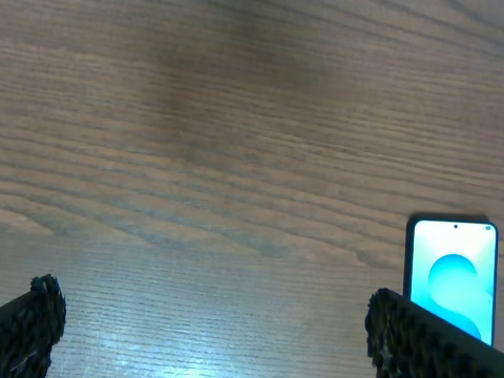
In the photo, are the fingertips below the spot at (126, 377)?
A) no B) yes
A
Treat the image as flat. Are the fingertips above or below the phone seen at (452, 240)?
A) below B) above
A
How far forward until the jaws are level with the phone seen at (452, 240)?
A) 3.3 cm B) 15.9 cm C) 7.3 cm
B
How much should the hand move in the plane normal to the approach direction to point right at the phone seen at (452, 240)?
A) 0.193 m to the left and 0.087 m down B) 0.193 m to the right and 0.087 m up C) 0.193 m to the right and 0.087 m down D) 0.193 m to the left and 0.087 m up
C
